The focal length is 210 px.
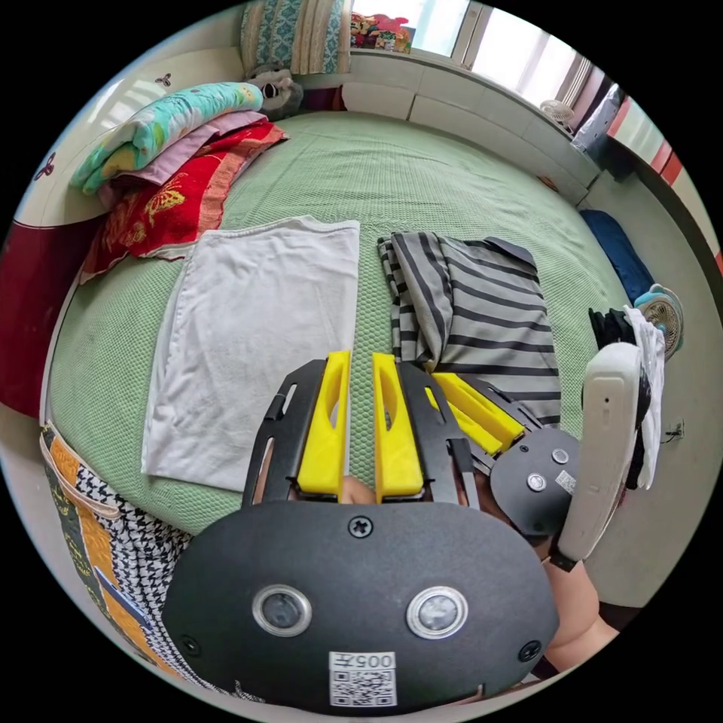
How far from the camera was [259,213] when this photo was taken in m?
0.337

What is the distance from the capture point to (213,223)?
31.6cm

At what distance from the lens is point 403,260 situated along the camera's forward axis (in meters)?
0.291

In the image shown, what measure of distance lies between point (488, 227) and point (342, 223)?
0.354 metres

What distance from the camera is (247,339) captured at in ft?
0.833

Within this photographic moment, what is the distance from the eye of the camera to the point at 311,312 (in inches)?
10.60

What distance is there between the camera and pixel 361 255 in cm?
31.3

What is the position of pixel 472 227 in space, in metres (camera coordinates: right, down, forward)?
(0.244, -0.315, 0.381)

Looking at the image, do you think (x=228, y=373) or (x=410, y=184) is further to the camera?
(x=410, y=184)

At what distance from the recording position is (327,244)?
1.006 feet

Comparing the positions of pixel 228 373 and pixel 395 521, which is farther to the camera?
pixel 228 373

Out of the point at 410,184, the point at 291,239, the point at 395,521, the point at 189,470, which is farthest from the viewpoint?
the point at 410,184

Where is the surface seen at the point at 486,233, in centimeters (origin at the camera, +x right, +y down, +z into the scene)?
(28.0, -30.9, 38.3)

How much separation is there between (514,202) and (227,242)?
880 millimetres

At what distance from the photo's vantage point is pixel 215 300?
0.862 feet

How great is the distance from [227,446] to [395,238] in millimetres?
391

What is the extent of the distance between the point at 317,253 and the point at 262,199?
255mm

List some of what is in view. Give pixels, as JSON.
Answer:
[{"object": "wide bed", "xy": [422, 172]}, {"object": "patterned pillow", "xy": [175, 202]}, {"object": "bright window", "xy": [482, 45]}, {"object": "plush toy", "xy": [274, 79]}]
